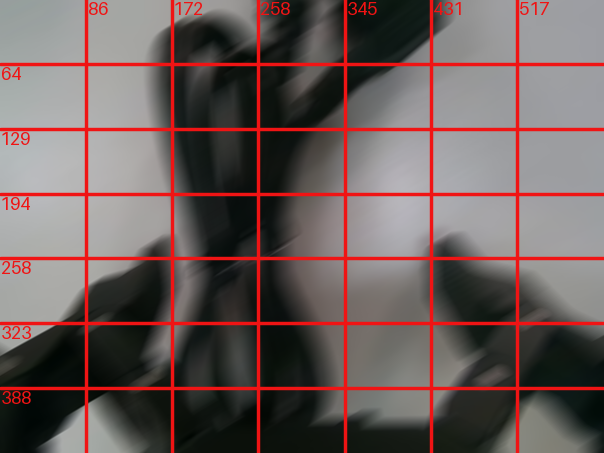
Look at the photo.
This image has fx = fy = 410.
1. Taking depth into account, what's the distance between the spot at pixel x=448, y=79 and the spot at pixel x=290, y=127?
6.4 centimeters.
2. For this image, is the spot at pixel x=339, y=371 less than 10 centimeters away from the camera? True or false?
False.
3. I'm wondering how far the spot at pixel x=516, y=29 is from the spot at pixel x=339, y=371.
14.7 centimeters.
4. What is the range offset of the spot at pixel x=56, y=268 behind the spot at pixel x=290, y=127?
2.7 centimeters.
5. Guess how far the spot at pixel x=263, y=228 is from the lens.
14.6 centimeters.
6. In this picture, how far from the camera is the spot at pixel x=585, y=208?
16.2 centimeters.
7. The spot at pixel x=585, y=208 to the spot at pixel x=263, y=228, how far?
12.2 centimeters.
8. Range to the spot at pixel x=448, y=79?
15.7 centimeters.
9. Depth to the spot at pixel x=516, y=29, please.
15.4 centimeters.
